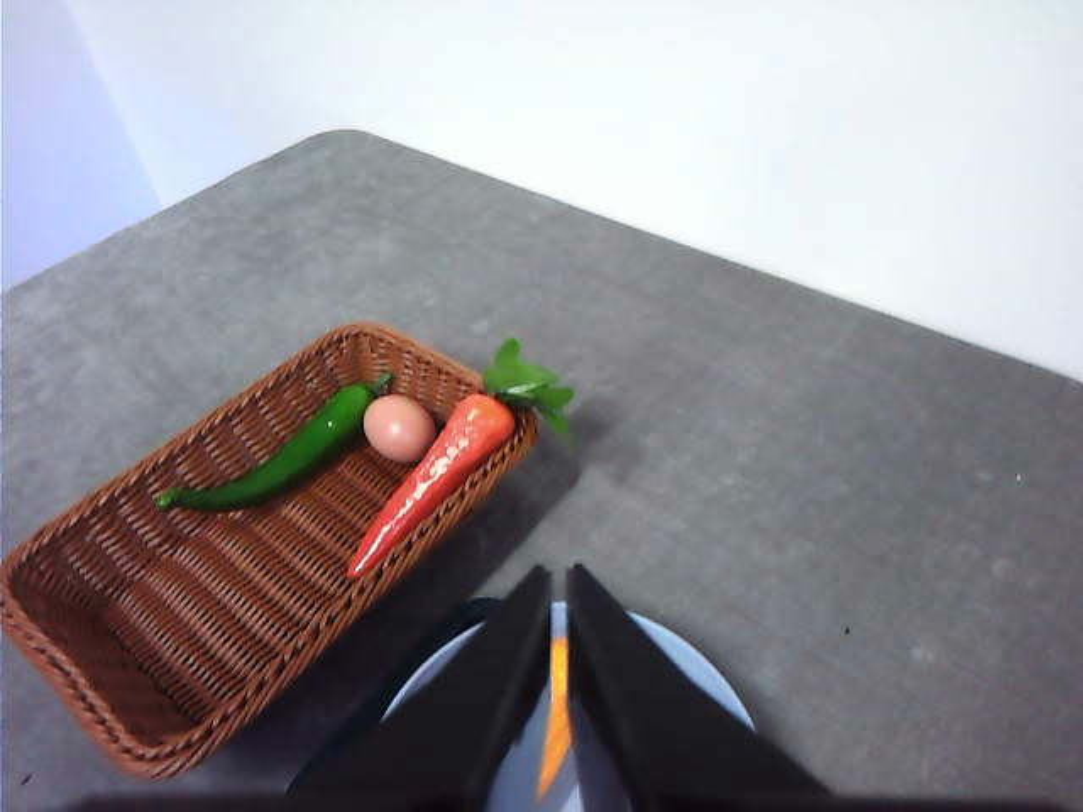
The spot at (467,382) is 67 mm above the work surface.
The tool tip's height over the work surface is 305 mm.
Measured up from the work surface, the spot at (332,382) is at 36 mm.
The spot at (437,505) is 53 mm above the work surface.
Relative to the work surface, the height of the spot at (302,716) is 0 mm.
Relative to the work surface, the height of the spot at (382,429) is 46 mm.
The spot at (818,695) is 0 mm above the work surface.
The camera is 413 mm above the work surface.
